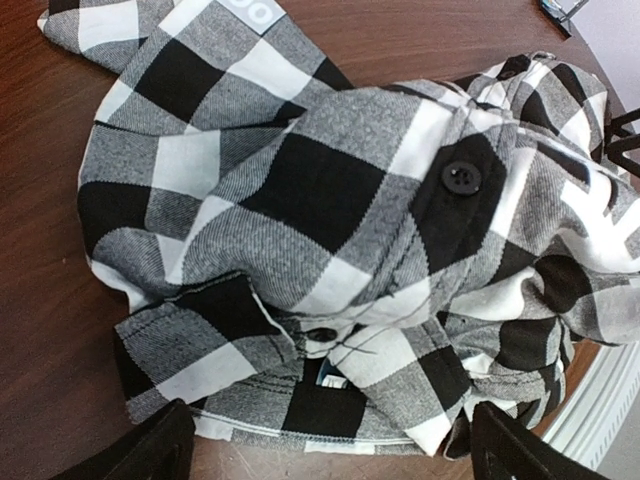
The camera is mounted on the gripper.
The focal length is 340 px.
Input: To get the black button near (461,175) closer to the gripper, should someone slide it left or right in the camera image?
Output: Left
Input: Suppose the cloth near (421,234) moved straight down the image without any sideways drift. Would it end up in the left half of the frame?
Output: No
